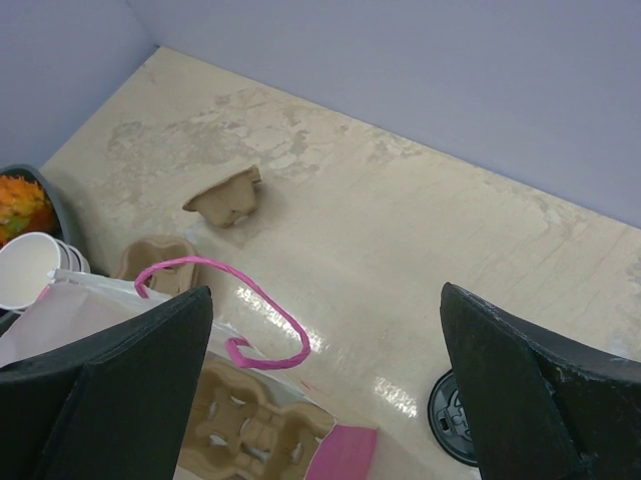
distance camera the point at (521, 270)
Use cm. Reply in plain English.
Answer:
In camera coordinates, the point at (521, 270) has a depth of 46.1 centimetres.
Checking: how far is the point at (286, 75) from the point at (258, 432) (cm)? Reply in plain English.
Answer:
The 3D distance between the point at (286, 75) and the point at (258, 432) comes to 50.5 centimetres.
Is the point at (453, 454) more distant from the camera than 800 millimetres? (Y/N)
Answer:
N
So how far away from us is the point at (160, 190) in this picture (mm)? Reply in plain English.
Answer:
The depth of the point at (160, 190) is 611 millimetres.
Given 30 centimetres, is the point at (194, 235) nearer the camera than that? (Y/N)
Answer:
N
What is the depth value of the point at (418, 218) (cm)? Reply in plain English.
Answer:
From the lens, the point at (418, 218) is about 51.3 centimetres away.
